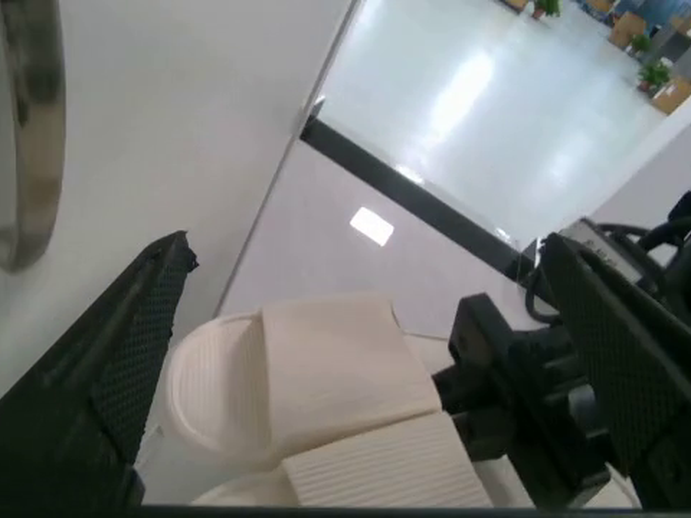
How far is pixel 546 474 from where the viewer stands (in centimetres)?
21.7

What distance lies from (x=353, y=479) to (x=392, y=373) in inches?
2.16

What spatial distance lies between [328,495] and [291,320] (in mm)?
87

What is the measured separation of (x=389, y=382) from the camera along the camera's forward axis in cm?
20.9

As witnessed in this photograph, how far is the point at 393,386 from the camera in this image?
208 mm

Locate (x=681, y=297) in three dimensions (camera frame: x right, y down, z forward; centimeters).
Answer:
(16.2, 1.9, 23.2)

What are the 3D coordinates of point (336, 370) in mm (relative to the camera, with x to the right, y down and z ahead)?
(-5, 50, 211)

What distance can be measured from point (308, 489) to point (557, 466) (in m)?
0.115

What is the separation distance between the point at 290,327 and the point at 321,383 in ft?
0.114

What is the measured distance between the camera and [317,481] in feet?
0.562

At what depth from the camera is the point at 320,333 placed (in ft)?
0.744

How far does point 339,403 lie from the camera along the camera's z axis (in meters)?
0.200

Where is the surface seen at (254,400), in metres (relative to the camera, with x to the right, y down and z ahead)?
(-0.041, 0.063, 0.206)

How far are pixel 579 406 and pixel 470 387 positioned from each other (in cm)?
4.9

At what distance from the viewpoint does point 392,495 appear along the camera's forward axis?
16.6cm

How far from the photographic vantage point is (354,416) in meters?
0.195

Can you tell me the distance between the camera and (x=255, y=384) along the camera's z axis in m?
0.212
